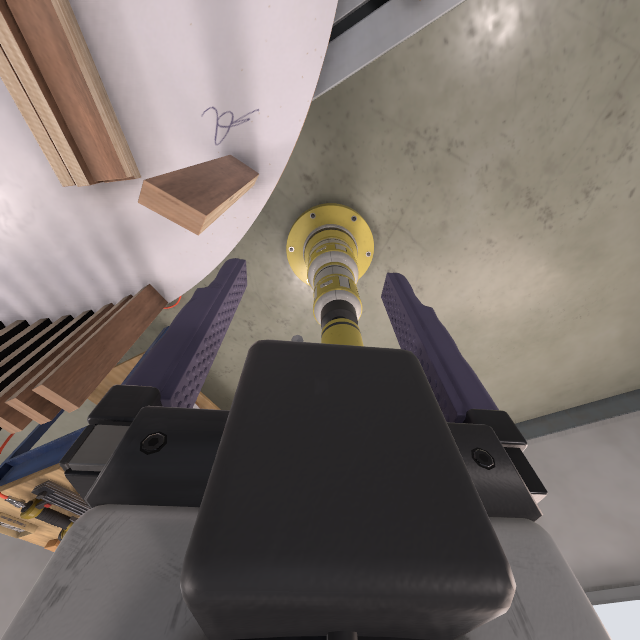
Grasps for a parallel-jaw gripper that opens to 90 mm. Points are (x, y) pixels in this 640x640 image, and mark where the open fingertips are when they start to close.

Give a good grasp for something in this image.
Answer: [[133, 166], [239, 226]]

